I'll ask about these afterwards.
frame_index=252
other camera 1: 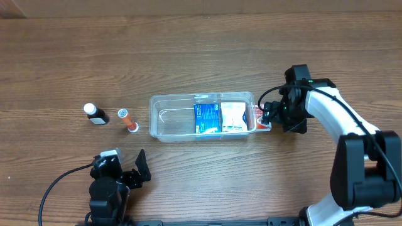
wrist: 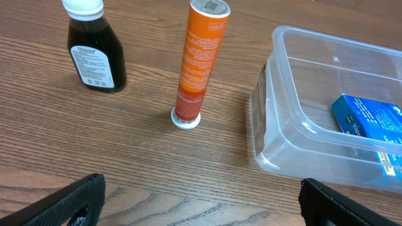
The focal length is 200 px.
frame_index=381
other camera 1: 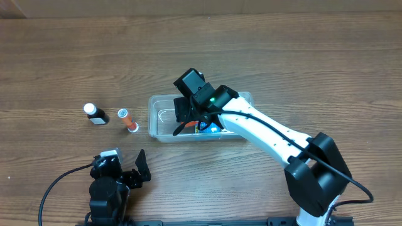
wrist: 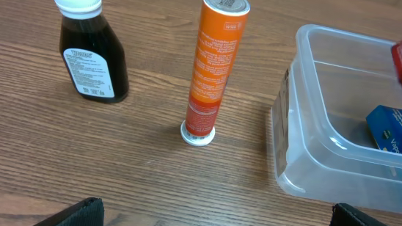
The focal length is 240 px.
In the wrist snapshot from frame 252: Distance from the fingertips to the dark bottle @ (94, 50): 16.8 centimeters.
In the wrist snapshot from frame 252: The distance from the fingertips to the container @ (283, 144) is 10.4 centimeters.
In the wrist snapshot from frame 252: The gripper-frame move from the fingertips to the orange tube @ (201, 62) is 0.0 centimeters to the right, 3.8 centimeters up and 8.7 centimeters forward.
